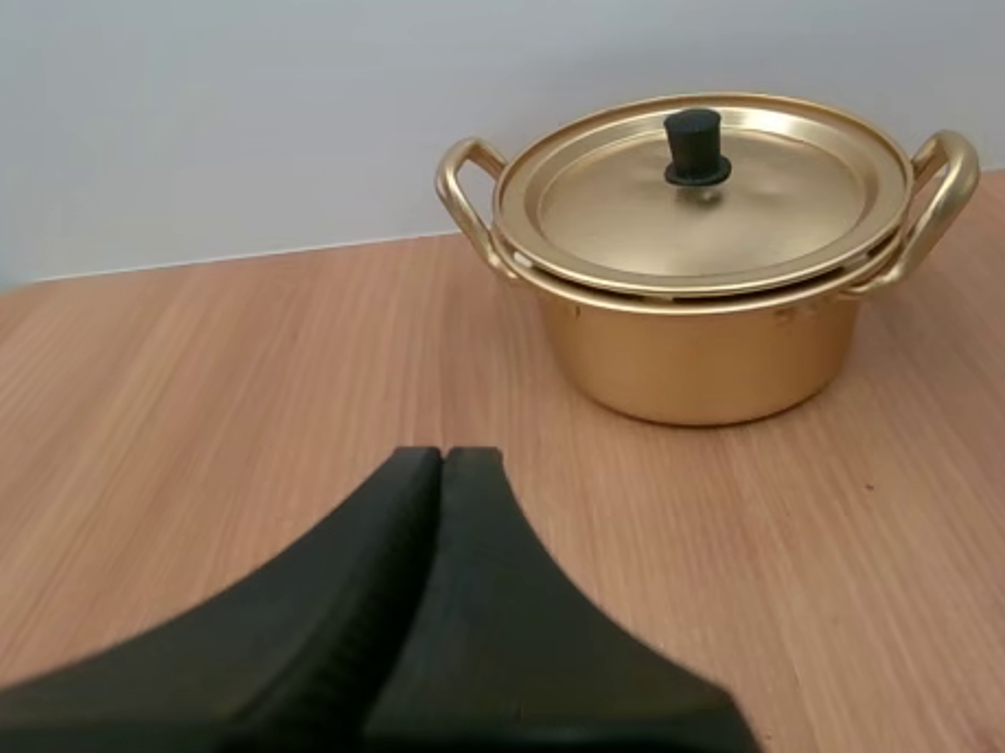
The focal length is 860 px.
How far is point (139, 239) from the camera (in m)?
0.501
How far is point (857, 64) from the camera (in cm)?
46.3
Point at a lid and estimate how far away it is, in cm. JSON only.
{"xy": [710, 193], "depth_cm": 34.3}
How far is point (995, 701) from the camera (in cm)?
22.6
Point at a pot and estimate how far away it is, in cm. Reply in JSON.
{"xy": [701, 239], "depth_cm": 31.7}
